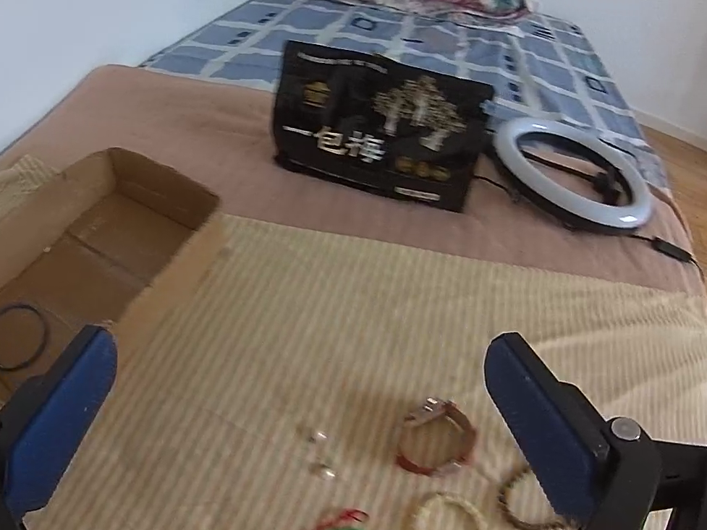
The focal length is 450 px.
What's your best estimate of how long the black bag @ x=387, y=126 is? 0.232 metres
width of the black bag @ x=387, y=126? 0.146 metres
Which is the more faraway one, the black bag @ x=387, y=126 or the matt striped woven cloth @ x=190, y=479? The black bag
Find the real distance, not the image one, between the matt striped woven cloth @ x=190, y=479 and the black bag @ x=387, y=126. 0.383 metres
